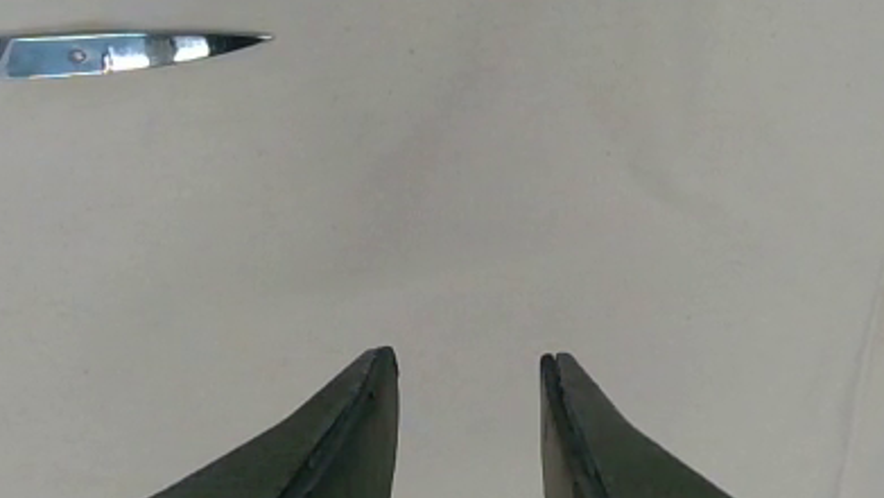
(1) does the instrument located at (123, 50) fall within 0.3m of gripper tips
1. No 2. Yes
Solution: 2
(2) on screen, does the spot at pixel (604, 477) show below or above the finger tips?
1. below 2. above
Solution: 1
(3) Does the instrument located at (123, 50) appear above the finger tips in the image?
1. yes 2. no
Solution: 1
